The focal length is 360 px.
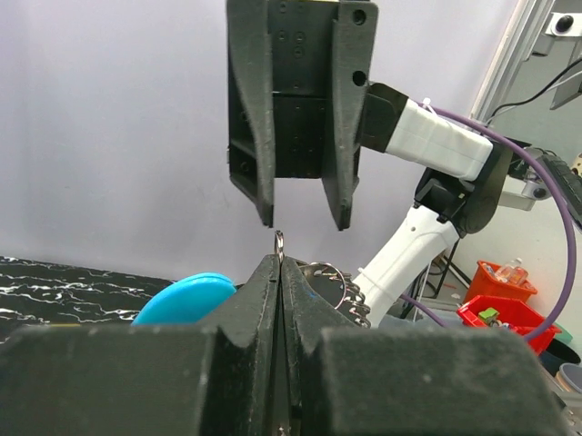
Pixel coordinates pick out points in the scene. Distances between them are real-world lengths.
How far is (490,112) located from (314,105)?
0.623m

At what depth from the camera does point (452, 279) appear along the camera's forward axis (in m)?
3.026

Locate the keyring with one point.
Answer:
(279, 243)

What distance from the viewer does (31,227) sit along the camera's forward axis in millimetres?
690

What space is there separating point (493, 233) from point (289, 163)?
9.943 feet

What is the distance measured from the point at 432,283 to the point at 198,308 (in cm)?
299.6

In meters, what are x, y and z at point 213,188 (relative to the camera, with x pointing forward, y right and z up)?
(0.693, -0.138, 0.063)

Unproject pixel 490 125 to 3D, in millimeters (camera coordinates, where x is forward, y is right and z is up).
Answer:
(679, 397, 183)

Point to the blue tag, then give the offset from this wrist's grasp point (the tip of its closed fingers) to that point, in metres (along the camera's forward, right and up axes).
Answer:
(186, 295), offset (-0.009, -0.037, -0.011)

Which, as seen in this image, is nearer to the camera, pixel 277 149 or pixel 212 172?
pixel 277 149

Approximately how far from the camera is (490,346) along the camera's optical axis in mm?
33

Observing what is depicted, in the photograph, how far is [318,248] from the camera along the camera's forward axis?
793 mm

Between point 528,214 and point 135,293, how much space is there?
2736mm

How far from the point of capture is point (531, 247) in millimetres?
2444

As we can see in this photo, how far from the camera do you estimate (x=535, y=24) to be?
24.66 inches

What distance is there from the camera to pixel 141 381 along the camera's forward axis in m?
0.031

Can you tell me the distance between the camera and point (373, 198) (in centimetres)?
75.7

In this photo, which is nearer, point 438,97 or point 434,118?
point 434,118

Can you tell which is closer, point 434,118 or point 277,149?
point 277,149
